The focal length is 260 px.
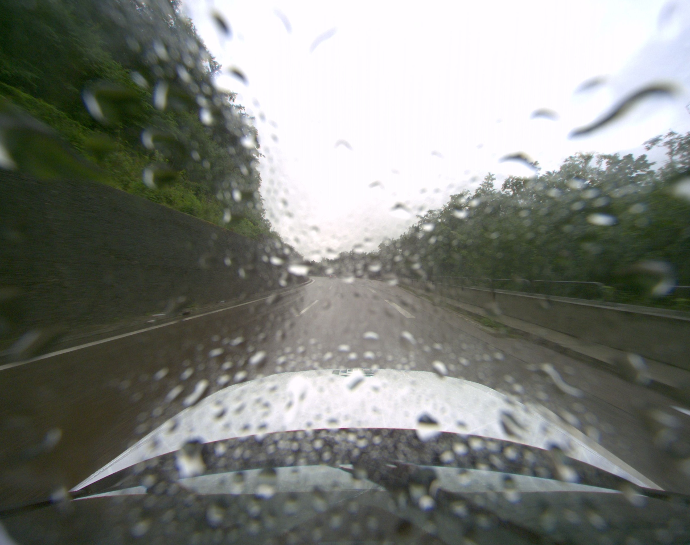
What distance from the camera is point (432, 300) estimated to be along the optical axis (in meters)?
13.5

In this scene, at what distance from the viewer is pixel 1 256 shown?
603 centimetres

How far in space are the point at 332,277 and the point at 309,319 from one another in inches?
2545

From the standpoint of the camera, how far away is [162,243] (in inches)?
454

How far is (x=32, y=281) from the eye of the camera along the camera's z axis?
6.41 metres

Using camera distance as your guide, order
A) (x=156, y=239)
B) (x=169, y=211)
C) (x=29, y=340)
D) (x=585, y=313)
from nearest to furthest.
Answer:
(x=585, y=313), (x=29, y=340), (x=156, y=239), (x=169, y=211)

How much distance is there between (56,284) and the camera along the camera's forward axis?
6.88 meters

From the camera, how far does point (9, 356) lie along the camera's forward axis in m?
4.81

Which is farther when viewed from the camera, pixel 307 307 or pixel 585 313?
pixel 307 307

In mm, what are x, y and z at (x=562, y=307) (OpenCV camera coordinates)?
(4629, 783, 5621)

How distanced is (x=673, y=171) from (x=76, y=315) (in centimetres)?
1635

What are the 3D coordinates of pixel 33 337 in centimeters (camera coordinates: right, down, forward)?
(-719, 149, 587)

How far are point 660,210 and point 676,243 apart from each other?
994mm

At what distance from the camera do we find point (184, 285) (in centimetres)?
1219

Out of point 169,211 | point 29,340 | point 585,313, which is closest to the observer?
point 585,313

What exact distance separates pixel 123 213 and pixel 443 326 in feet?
40.1

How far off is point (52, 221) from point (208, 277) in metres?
7.38

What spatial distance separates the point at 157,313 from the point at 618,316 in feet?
42.2

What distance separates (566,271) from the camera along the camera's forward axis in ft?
45.7

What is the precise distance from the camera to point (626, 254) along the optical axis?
29.4 ft

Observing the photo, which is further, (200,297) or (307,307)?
(200,297)

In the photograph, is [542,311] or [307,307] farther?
[307,307]

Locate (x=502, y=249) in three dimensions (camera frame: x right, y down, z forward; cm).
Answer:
(1026, -142, 1740)
